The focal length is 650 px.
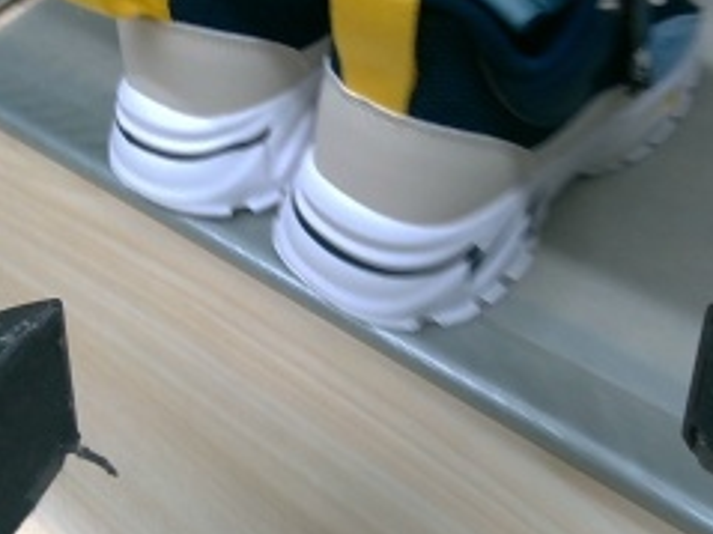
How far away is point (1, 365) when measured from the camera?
7.1 cm

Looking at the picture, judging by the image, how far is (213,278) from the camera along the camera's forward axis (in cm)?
23.6

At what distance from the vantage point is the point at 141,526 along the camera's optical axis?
186 mm

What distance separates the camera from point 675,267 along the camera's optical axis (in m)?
0.227

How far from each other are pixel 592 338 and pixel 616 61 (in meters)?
0.085

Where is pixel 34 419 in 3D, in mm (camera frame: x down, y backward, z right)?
(19, -77, -40)

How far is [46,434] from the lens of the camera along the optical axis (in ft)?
0.262

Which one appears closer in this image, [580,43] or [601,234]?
[580,43]

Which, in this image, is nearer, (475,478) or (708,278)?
(475,478)

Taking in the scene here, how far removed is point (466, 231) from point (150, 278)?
0.388 feet

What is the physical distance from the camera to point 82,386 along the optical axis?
0.700ft

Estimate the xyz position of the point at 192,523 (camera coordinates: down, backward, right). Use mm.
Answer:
(76, -186, -48)

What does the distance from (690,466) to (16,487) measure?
0.582ft

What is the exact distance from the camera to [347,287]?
8.16 inches

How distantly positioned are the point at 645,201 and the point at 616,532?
0.395 feet

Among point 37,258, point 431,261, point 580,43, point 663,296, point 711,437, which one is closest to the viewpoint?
point 711,437

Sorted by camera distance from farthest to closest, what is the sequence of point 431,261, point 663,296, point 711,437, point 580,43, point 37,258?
point 37,258
point 663,296
point 431,261
point 580,43
point 711,437

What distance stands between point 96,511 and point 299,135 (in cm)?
14.5

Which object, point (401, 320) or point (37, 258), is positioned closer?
point (401, 320)

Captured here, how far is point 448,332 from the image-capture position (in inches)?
8.45

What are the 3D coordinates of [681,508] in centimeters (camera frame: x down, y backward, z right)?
(6.6, -17.9, 8.8)

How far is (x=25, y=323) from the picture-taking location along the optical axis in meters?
0.078

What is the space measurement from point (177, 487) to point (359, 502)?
55mm
